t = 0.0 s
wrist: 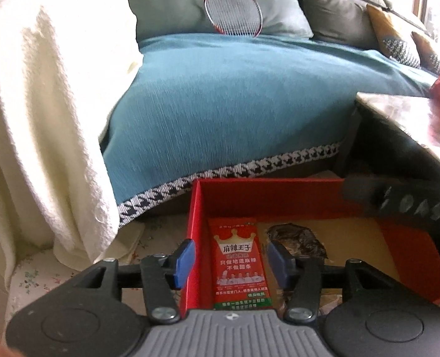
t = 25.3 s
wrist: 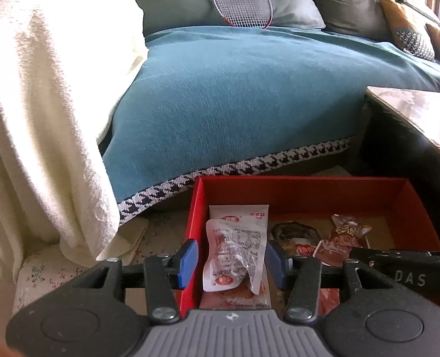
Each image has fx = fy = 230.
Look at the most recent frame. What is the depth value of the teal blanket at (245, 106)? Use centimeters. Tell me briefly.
About 24.4 centimeters.
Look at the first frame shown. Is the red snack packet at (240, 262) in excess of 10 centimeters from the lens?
Yes.
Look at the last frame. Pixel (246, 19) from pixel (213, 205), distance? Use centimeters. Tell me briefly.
It comes to 62.8 centimeters.
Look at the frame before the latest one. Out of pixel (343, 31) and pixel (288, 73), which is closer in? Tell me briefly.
It looks like pixel (288, 73) is nearer.
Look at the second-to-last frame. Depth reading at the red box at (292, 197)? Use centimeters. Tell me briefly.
That's 27.7 centimeters.
